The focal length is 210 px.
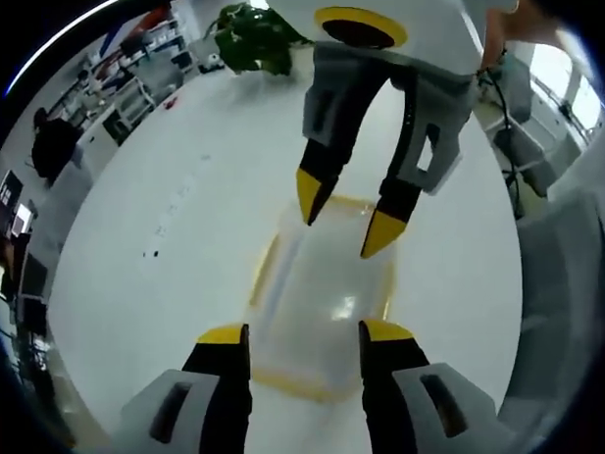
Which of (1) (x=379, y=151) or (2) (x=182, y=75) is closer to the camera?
(1) (x=379, y=151)

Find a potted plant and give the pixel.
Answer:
[253,38]

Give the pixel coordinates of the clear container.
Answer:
(325, 295)

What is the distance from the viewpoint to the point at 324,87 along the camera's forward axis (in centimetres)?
10.2

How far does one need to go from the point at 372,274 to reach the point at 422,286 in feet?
0.216

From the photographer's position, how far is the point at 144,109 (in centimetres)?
170.5

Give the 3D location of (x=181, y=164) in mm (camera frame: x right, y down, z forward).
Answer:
(-258, -134, 378)

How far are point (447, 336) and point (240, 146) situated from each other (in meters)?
0.451

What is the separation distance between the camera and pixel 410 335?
78 millimetres

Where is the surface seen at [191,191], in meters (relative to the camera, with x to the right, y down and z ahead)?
(-0.198, -0.063, 0.332)

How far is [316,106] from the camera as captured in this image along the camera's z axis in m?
0.112

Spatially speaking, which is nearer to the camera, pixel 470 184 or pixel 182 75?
pixel 470 184

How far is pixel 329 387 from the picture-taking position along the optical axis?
0.570 ft

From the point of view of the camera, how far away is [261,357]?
0.651 ft

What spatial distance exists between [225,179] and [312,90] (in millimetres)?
263

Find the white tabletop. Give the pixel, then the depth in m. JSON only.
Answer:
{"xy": [163, 266], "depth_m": 0.268}

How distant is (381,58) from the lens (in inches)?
2.77

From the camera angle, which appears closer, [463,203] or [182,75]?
[463,203]

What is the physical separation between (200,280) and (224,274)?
3.8 cm

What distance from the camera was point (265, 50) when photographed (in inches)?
14.96
